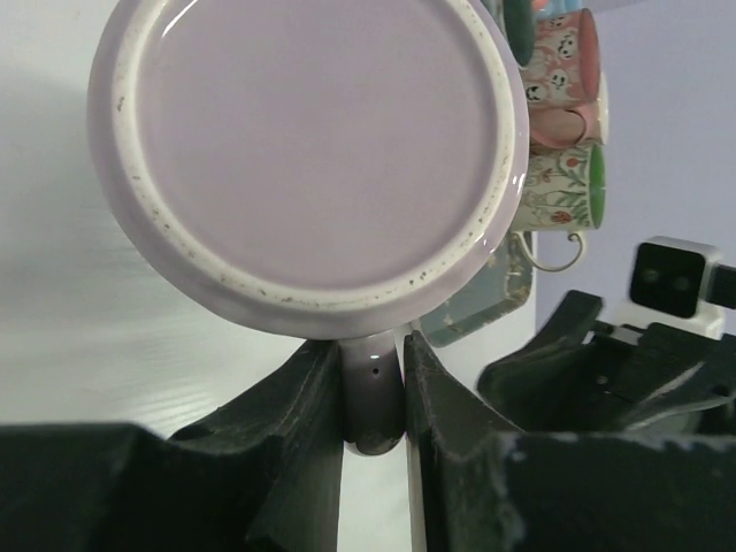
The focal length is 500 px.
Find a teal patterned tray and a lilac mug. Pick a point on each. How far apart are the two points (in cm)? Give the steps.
Teal patterned tray: at (493, 293), depth ≈ 60.4 cm
Lilac mug: at (277, 138), depth ≈ 11.0 cm
Offset across the image ≈ 15.7 cm
Depth offset = 60.4 - 11.0 = 49.4 cm
Total distance = √(offset across the image² + depth offset²) = √(15.7² + 49.4²) = 51.8 cm
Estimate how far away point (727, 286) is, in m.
0.277
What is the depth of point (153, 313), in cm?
24.8
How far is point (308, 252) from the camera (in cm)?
10.9
